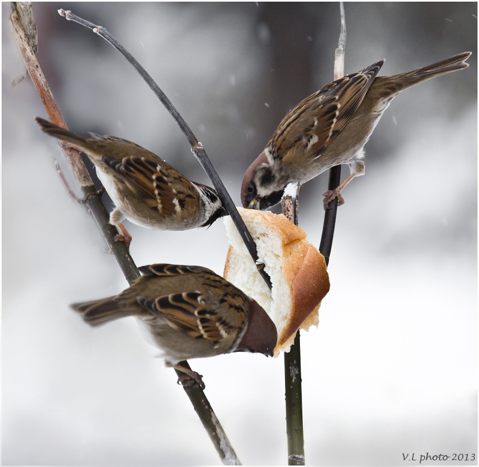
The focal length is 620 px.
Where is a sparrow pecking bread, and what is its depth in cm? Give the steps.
Position in the image: (329, 131)
Endpoints: (241, 198), (469, 52)
Span in the image = √((469 - 241)² + (198 - 52)²) = 271 px
Real span ≈ 15.1 cm
Depth = focal length · real span / span in the image = 620 · 15.1 / 271 = 34.5 cm
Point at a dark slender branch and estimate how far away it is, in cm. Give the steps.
Position in the image: (187, 133)
Endpoints: (60, 9), (269, 287)
Span in the image = √((269 - 60)² + (287 - 9)²) = 348 px
Real span ≈ 14.8 cm
Depth = focal length · real span / span in the image = 620 · 14.8 / 348 = 26.4 cm
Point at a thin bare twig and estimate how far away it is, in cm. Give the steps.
Position in the image: (110, 230)
Endpoints: (13, 7), (229, 464)
Span in the image = √((229 - 13)² + (464 - 7)²) = 505 px
Real span ≈ 21.9 cm
Depth = focal length · real span / span in the image = 620 · 21.9 / 505 = 26.9 cm
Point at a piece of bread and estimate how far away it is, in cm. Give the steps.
Position in the image: (282, 270)
Endpoints: (241, 207), (307, 328)
Span in the image = √((307 - 241)² + (328 - 207)²) = 138 px
Real span ≈ 6.2 cm
Depth = focal length · real span / span in the image = 620 · 6.2 / 138 = 27.9 cm
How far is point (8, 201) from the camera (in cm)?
31.3
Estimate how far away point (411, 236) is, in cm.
39.5
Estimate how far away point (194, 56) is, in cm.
36.2
